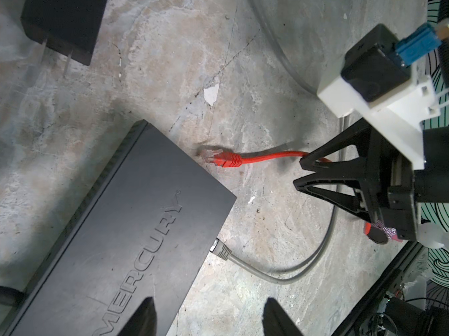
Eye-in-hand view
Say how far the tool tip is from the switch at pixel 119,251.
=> 8 cm.
